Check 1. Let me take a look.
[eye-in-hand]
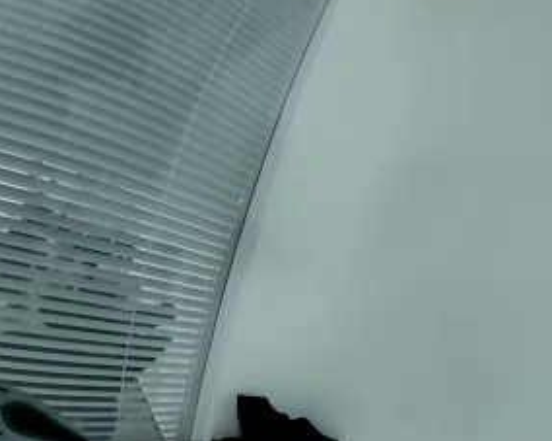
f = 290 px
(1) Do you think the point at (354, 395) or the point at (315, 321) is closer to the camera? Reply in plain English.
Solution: Looking at the point at (354, 395) and the point at (315, 321), the camera sits closer to the point at (354, 395).
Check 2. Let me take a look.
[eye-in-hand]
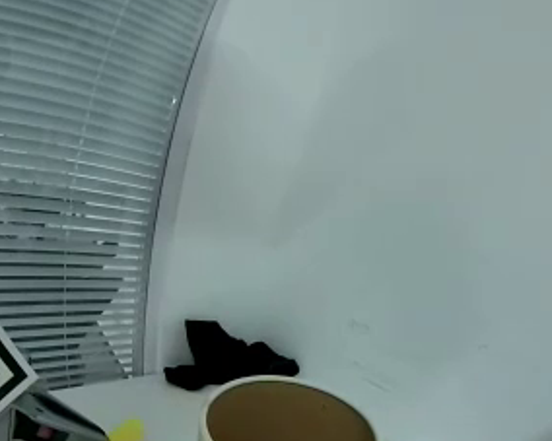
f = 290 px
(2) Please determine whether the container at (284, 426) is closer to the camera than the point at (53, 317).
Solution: yes
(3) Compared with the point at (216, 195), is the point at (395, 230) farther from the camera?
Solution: no
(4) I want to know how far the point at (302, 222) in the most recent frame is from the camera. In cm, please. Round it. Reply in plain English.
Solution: Measured from the camera, the point at (302, 222) in the most recent frame is 71 cm away.
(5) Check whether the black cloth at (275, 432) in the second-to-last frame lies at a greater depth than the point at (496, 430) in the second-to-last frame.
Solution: yes
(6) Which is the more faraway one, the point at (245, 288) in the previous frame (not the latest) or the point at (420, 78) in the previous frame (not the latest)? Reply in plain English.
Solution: Of the point at (245, 288) in the previous frame (not the latest) and the point at (420, 78) in the previous frame (not the latest), the camera is farther from the point at (420, 78) in the previous frame (not the latest).
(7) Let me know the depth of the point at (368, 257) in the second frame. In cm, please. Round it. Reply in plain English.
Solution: The distance between the camera and the point at (368, 257) in the second frame comes out to 56 cm.
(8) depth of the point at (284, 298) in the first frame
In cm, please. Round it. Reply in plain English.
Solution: Relative to the camera, the point at (284, 298) in the first frame sits at a depth of 64 cm.
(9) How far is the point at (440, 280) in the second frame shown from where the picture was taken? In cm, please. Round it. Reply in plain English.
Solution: The z-distance from the camera to the point at (440, 280) in the second frame shown is 44 cm.
